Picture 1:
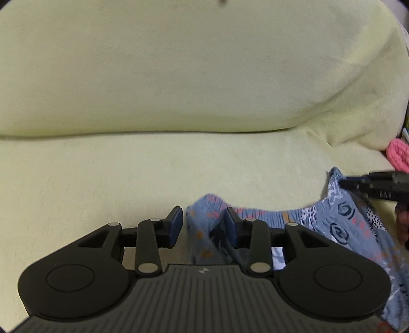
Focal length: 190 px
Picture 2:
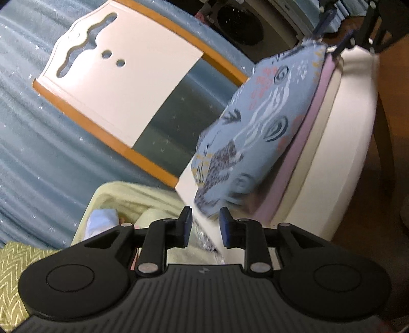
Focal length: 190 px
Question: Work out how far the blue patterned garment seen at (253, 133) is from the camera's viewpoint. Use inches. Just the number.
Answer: 8.5

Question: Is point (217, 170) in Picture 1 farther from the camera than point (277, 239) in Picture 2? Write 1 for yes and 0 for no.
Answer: 1

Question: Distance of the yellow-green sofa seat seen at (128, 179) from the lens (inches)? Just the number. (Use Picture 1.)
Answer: 7.4

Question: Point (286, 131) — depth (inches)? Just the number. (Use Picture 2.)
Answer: 7.0

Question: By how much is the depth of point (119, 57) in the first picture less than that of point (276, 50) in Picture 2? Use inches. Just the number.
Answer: 42.6

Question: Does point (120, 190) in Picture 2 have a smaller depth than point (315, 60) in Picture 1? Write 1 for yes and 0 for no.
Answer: 0

